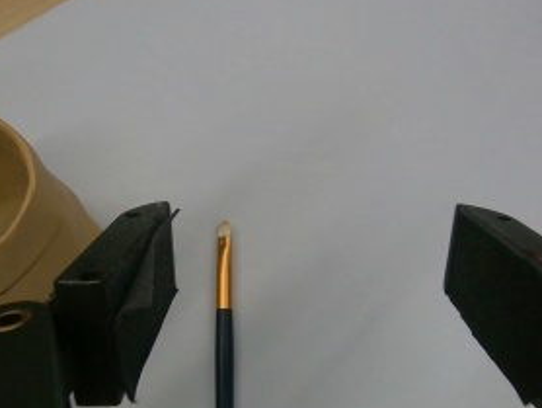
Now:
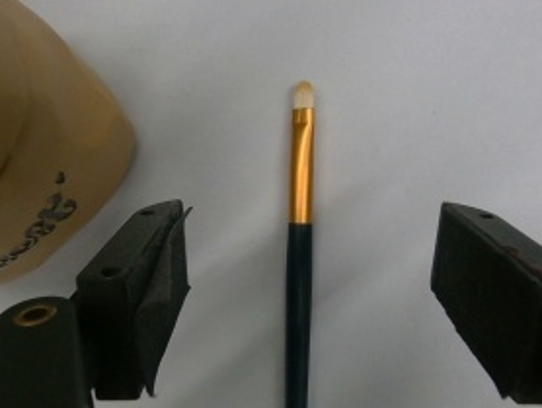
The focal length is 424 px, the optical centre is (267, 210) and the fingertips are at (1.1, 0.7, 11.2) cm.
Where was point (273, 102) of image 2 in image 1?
[205, 235]
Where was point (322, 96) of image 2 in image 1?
[236, 230]
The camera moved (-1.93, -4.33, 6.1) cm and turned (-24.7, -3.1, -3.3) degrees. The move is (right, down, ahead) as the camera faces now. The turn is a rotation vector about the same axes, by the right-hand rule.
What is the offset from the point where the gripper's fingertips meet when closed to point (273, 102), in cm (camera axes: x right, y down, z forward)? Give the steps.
In image 1: (205, 235)
Lens distortion: small
With the camera's turn undone = (205, 235) rotated by (24.7, 3.1, 3.3) degrees = (229, 42)
Shift in y = 42 - 102 = -60 px
Pixels from centre = 42 - 210 = -168 px
Depth = (focal length · move down - pixels from centre · move ahead) / shift = (424 · (-4.33) - (-168) · 6.1) / (-60) = (-1835.92 - (-1024.8)) / (-60) = -811.12 / (-60) = 13.5 cm
Right of the camera = (x - centre x) · depth / focal length = (273 - 267) · 13.5 / 424 = 0.2 cm
Down from the camera = (y - centre y) · depth / focal length = (102 - 210) · 13.5 / 424 = -3.4 cm
Offset = (right, down, depth) - fingertips = (0.2, -3.4, 13.5) - (1.1, 0.7, 11.2) = (-0.9, -4.1, 2.3) cm
Between the fingers? no
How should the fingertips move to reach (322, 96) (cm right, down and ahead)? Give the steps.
In image 1: (236, 230)
Lens distortion: small
With the camera's turn undone = (236, 230) rotated by (24.7, 3.1, 3.3) degrees = (262, 38)
Shift in x = 262 - 322 = -60 px
Pixels from centre = 262 - 267 = -5 px
Depth = (focal length · move right - pixels from centre · move ahead) / shift = (424 · (-1.93) - (-5) · 6.1) / (-60) = (-818.32 - (-30.5)) / (-60) = -787.82 / (-60) = 13.1 cm
Right of the camera = (x - centre x) · depth / focal length = (322 - 267) · 13.1 / 424 = 1.7 cm
Down from the camera = (y - centre y) · depth / focal length = (96 - 210) · 13.1 / 424 = -3.5 cm
Offset = (right, down, depth) - fingertips = (1.7, -3.5, 13.1) - (1.1, 0.7, 11.2) = (0.6, -4.2, 1.9) cm
Between the fingers? no
